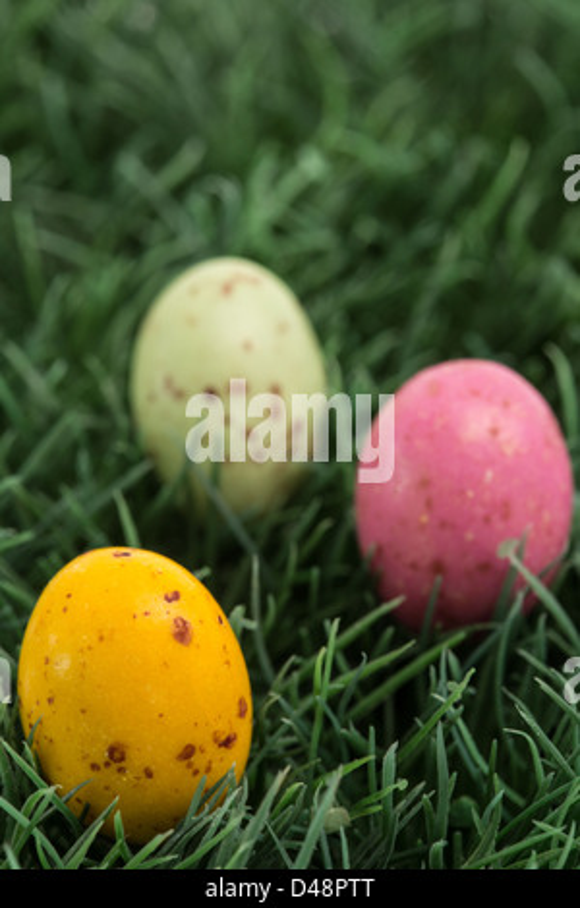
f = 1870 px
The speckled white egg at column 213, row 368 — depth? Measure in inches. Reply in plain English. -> In this image, the depth of the speckled white egg at column 213, row 368 is roughly 8.9 in.
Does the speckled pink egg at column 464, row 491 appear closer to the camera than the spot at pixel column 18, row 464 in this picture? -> Yes
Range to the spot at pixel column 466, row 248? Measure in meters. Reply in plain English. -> The spot at pixel column 466, row 248 sits 0.279 m from the camera.
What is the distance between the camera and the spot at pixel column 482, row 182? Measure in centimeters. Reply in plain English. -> The distance between the lens and the spot at pixel column 482, row 182 is 29.4 cm.
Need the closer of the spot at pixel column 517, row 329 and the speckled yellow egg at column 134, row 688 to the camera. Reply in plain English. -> Depth-wise, of the spot at pixel column 517, row 329 and the speckled yellow egg at column 134, row 688, the nearer is the speckled yellow egg at column 134, row 688.
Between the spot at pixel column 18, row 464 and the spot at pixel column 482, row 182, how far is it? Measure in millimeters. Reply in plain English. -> From the spot at pixel column 482, row 182 to the spot at pixel column 18, row 464 it is 92 mm.
